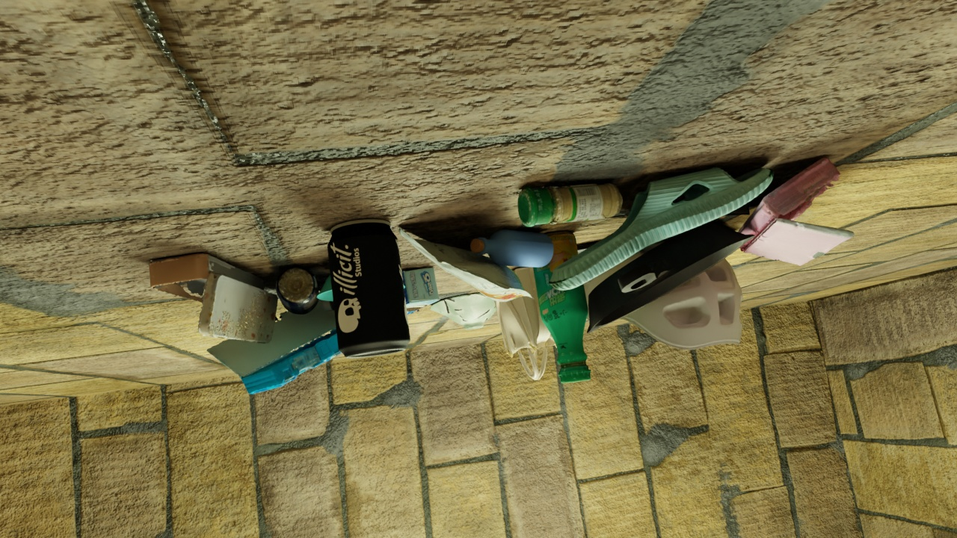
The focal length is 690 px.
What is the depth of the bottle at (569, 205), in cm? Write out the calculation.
Opposite edges: (517, 209), (622, 198)
True span: about 11.3 cm
Span in pixels = sqrt((622 - 517)^2 + (209 - 198)^2) = 106 px
Depth = focal length * true span / span in pixels = 690 * 11.3 / 106 = 73.6 cm
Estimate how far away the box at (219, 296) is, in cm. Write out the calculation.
Opposite edges: (148, 267), (274, 324)
True span: about 18.0 cm
Span in pixels = sqrt((274 - 148)^2 + (324 - 267)^2) = 138 px
Depth = focal length * true span / span in pixels = 690 * 18.0 / 138 = 90.0 cm
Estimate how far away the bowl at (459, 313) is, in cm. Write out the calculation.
Opposite edges: (430, 309), (495, 303)
True span: about 14.5 cm
Span in pixels = sqrt((495 - 430)^2 + (309 - 303)^2) = 65 px
Depth = focal length * true span / span in pixels = 690 * 14.5 / 65 = 153.9 cm
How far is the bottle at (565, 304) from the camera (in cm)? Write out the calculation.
Opposite edges: (550, 232), (576, 382)
True span: about 21.5 cm
Span in pixels = sqrt((576 - 550)^2 + (382 - 232)^2) = 152 px
Depth = focal length * true span / span in pixels = 690 * 21.5 / 152 = 97.6 cm
